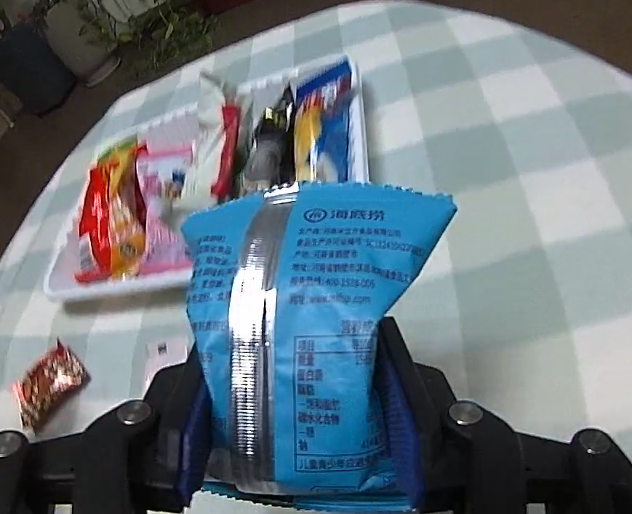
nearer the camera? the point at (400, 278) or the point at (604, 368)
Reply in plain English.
It's the point at (400, 278).
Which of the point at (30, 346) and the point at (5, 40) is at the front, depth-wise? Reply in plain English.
The closer one is the point at (30, 346).
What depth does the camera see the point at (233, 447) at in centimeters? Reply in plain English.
It's about 9.1cm away.
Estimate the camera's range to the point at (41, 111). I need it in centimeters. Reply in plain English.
About 214.0cm from the camera.
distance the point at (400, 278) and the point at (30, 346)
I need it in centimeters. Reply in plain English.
Roughly 37.2cm.
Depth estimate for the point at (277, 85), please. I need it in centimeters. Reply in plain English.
About 37.0cm from the camera.
